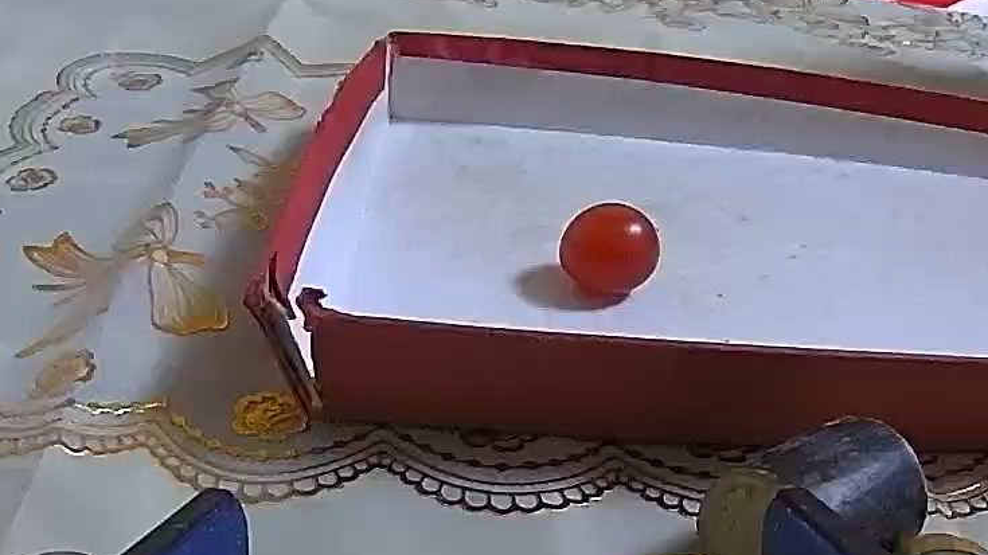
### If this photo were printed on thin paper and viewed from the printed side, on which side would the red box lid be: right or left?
right

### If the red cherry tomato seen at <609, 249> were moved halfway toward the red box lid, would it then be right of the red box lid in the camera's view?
no

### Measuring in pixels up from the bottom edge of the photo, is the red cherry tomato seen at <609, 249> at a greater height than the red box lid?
yes

